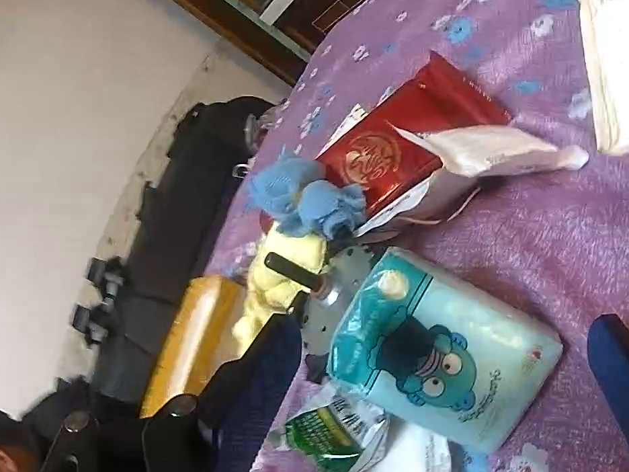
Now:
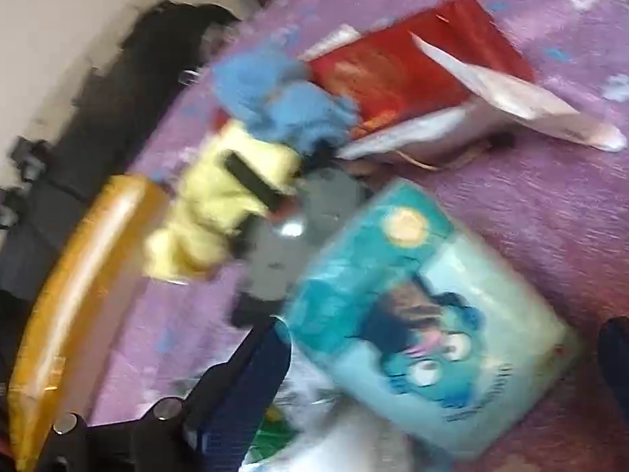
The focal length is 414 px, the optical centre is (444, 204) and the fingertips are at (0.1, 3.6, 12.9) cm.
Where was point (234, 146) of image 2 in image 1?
[274, 247]
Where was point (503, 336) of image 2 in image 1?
[487, 350]
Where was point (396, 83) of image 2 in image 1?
[393, 158]
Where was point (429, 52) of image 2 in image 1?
[401, 133]
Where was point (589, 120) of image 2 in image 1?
[547, 150]
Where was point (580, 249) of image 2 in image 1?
[559, 262]
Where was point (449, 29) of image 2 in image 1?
[429, 93]
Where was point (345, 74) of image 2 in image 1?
[352, 162]
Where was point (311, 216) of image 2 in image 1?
[344, 285]
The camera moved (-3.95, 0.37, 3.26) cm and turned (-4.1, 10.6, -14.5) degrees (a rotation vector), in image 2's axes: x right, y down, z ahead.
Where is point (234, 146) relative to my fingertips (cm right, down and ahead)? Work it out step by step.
In image 1: (274, 247)
Lens distortion: too large to triangulate
Depth by eye: about 16.6 cm
Right of the camera: about -9.4 cm
Down from the camera: about -2.6 cm
From the fingertips = (right, down, depth) - fingertips = (-9.4, -2.6, 16.6) - (0.1, 3.6, 12.9) = (-9.5, -6.2, 3.7) cm
Between the fingers? no
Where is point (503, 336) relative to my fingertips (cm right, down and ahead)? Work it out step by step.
In image 1: (487, 350)
Lens distortion: small
Corrected for the turn = (487, 350) rotated by (4.1, -10.6, 14.5) degrees = (377, 315)
Parallax in x = 377 - 503 = -126 px
Pixels from centre = 377 - 444 = -67 px
Depth = (focal length * move right - pixels from centre * move ahead) / parallax = (414 * (-3.95) - (-67) * 3.26) / (-126) = (-1635.3 - (-218.42)) / (-126) = -1416.88 / (-126) = 11.2 cm
Right of the camera: about 1.7 cm
Down from the camera: about 3.8 cm
From the fingertips = (right, down, depth) - fingertips = (1.7, 3.8, 11.2) - (0.1, 3.6, 12.9) = (1.6, 0.2, -1.7) cm
Between the fingers? yes
